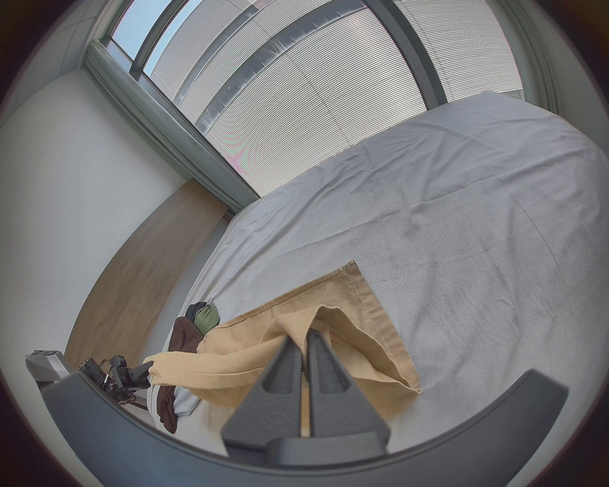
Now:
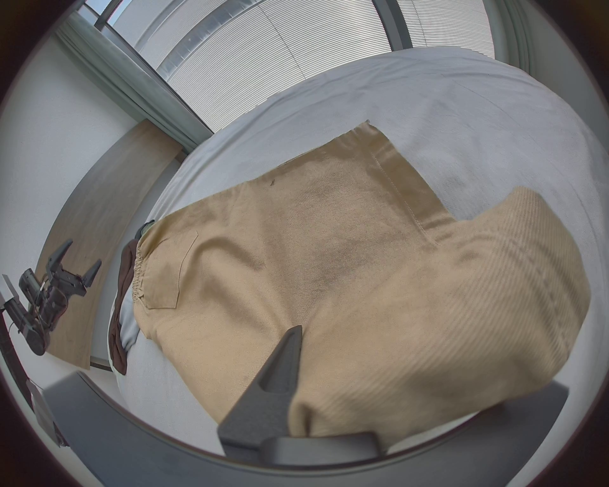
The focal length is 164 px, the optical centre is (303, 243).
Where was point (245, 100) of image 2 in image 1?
[287, 166]
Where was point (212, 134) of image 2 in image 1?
[255, 198]
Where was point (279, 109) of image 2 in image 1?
[326, 205]
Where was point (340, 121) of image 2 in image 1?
[397, 279]
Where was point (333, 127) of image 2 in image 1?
[389, 290]
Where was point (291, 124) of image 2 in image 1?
[343, 252]
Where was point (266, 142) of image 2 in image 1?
[319, 269]
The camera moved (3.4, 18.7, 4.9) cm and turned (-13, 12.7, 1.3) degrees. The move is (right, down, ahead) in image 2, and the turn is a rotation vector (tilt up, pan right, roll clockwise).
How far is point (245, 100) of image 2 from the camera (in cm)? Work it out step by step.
Match in image 1: (287, 166)
Lens distortion: too large to triangulate
Depth ≈ 82.4 cm
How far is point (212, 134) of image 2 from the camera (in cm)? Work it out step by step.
Match in image 1: (255, 198)
Lens distortion: too large to triangulate
Depth ≈ 95.0 cm
